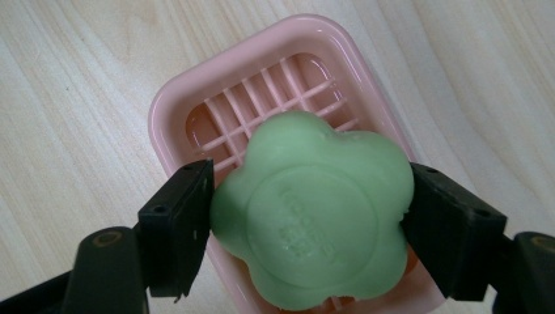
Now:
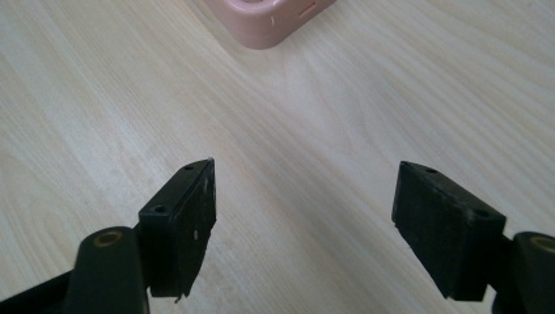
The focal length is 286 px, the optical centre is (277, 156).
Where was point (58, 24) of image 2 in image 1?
[20, 219]
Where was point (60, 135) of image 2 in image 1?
out of view
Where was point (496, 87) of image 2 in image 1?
out of view
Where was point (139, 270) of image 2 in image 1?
on the gripper
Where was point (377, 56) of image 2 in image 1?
out of view
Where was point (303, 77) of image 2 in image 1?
out of view
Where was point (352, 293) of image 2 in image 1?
out of view
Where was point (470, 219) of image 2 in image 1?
on the gripper
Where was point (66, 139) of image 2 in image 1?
out of view
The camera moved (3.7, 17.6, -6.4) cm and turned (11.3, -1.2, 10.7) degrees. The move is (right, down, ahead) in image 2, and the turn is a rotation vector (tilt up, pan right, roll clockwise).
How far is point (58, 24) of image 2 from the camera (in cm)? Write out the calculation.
Match in image 1: (20, 219)
Lens distortion: small
With the camera's turn undone = (20, 219) rotated by (-11.3, 1.2, -10.7) degrees = (32, 330)
Disparity in y = 330 - 24 = 306 px
Pixels from centre = 330 - 156 = 174 px
Depth = (focal length · move down - pixels from centre · move ahead) / disparity = (286 · 17.6 - 174 · (-6.4)) / 306 = (5033.6 - (-1113.6)) / 306 = 6147.2 / 306 = 20.1 cm
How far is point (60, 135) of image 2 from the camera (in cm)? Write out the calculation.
Match in image 1: out of view, so can't triangulate
Depth ≈ 18.4 cm
